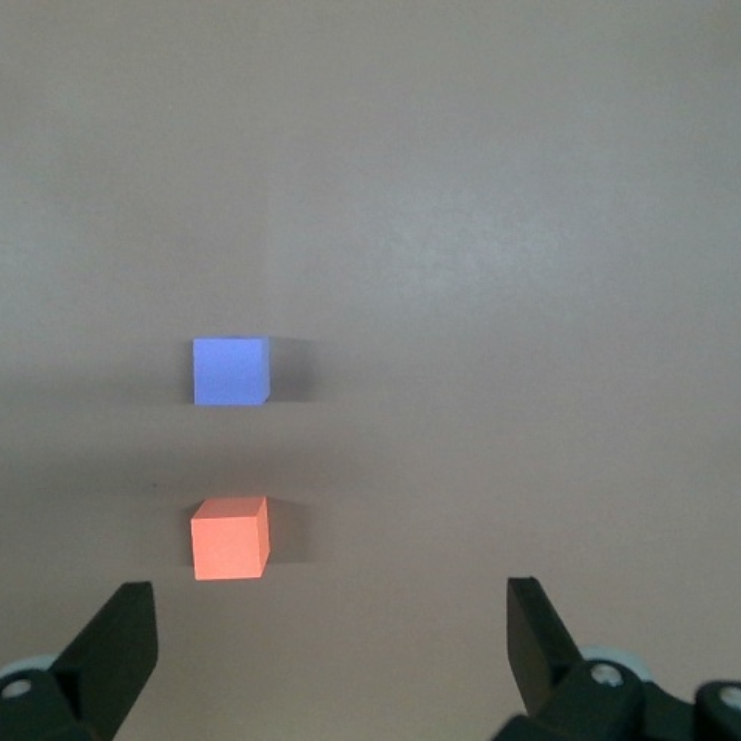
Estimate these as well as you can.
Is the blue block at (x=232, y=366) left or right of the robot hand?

left

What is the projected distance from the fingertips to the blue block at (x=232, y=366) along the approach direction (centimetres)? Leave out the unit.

36.9

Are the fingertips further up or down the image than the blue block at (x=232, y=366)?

down

